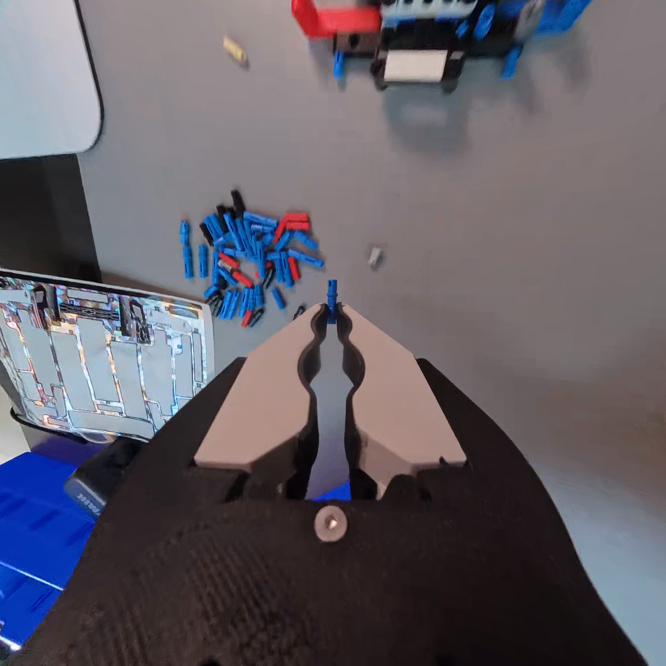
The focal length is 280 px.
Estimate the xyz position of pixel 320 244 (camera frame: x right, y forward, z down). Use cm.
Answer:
(-0.8, 18.1, -5.8)

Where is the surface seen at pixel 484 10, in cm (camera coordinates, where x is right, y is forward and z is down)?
(5.9, 10.9, -12.6)

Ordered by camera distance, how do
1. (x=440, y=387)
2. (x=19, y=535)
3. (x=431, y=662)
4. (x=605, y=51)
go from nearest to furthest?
(x=431, y=662) < (x=440, y=387) < (x=605, y=51) < (x=19, y=535)

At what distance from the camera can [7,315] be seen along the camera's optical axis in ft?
0.76

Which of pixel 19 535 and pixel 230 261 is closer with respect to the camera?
pixel 230 261

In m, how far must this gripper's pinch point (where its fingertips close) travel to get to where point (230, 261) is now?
0.09

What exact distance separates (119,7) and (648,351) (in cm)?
35.9

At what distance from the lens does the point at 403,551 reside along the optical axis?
4.7cm

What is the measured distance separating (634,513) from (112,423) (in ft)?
1.42

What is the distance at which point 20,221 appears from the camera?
23.5cm

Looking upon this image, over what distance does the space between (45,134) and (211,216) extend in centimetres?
13.7

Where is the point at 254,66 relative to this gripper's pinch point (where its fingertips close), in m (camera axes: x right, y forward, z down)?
(-0.043, 0.003, -0.134)

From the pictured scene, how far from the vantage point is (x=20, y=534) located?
0.27 meters

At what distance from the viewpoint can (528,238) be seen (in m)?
0.15

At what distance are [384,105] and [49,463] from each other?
0.52m

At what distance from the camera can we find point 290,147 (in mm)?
165

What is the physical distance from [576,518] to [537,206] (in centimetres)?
22.3

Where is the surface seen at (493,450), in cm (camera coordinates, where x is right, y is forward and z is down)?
(3.9, 6.7, 2.8)

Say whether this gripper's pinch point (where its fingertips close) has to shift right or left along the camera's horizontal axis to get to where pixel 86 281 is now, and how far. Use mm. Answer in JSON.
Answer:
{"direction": "left", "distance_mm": 195}

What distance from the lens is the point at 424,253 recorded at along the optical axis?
0.17 meters

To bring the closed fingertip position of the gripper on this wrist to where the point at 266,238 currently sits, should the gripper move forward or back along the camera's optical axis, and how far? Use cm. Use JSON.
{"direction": "forward", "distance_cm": 2.8}

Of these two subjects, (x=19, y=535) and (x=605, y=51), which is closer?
(x=605, y=51)

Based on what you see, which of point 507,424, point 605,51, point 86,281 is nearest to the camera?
point 605,51

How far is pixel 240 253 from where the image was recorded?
0.19 m

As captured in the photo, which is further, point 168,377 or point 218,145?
point 168,377

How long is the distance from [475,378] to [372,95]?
177 mm

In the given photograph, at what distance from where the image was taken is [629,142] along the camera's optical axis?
129 millimetres
